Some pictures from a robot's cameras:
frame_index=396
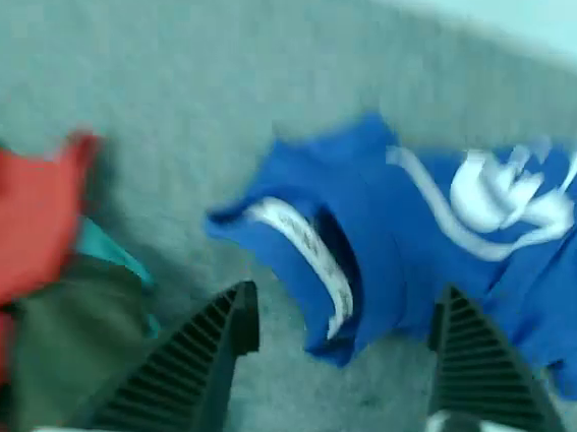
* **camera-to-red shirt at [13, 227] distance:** 21.1 centimetres
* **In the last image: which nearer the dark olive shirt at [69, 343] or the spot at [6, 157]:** The dark olive shirt at [69, 343]
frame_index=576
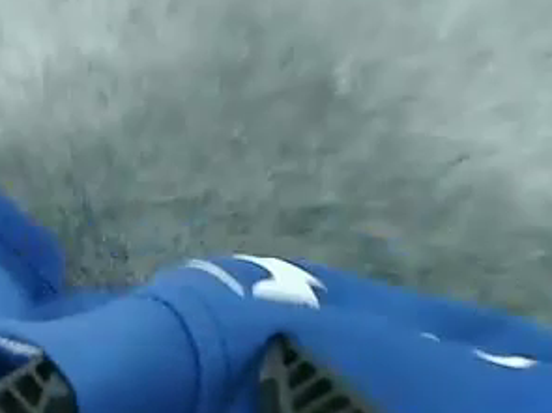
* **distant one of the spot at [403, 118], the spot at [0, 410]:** The spot at [403, 118]
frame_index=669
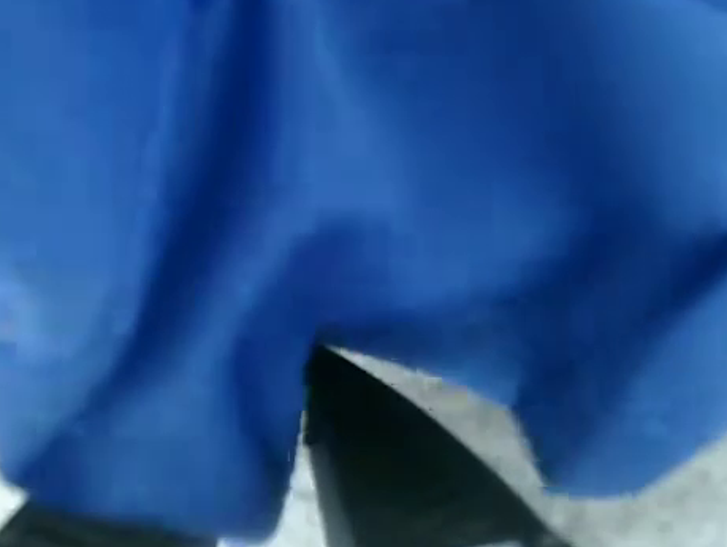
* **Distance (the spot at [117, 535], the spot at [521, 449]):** 8.3 centimetres
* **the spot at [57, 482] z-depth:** 9.7 centimetres
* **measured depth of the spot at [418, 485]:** 9.6 centimetres
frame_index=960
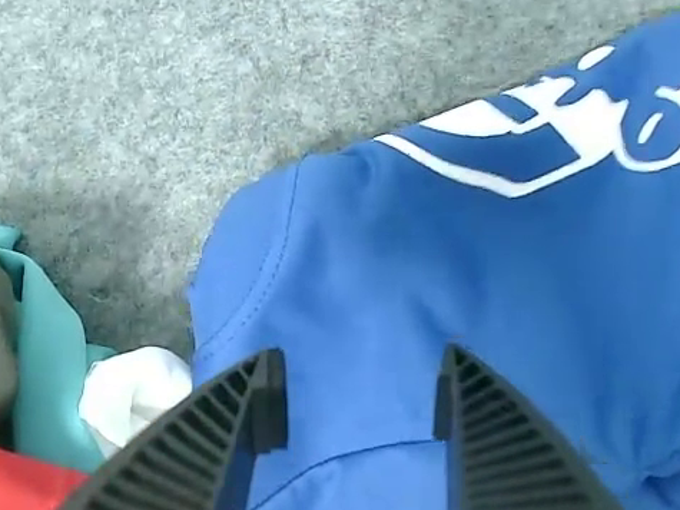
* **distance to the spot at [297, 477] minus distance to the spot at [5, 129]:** -6.2 centimetres
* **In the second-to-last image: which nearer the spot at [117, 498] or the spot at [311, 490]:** The spot at [117, 498]
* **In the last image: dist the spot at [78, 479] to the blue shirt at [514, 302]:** 13.6 centimetres
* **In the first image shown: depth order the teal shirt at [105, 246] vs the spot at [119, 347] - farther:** The teal shirt at [105, 246]
